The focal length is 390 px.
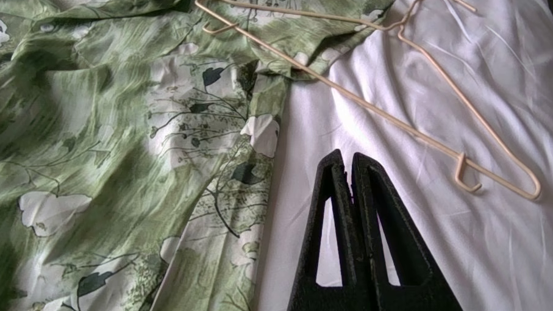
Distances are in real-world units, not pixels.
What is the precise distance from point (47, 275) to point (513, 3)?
556mm

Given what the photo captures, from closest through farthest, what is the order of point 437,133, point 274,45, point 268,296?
point 268,296
point 437,133
point 274,45

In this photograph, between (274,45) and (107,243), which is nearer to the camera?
(107,243)

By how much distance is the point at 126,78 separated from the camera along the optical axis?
398 mm

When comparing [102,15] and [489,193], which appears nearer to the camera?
[489,193]

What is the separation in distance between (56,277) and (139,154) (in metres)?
0.115

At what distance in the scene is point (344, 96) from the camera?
1.257ft

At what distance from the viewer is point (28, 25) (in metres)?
0.466

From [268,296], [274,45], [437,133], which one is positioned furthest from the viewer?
[274,45]

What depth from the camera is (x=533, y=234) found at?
288 millimetres

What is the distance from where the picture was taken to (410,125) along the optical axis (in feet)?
1.169

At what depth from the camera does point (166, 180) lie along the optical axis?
1.081 ft

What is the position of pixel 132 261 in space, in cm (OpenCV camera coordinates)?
(-10.2, 7.6, 28.9)

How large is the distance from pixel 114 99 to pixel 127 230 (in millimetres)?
134

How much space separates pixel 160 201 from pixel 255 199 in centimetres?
7.5

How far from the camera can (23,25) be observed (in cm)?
46.5

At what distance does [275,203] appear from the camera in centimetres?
31.7

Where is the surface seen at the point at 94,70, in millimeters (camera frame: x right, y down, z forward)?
(-171, -80, 398)

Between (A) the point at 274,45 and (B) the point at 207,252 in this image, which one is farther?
(A) the point at 274,45

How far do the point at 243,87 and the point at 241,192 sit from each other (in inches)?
5.16

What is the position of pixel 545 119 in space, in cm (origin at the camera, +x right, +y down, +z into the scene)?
(26.7, -3.6, 36.4)

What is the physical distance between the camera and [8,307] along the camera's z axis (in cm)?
28.0

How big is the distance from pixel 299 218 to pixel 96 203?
15.7 cm
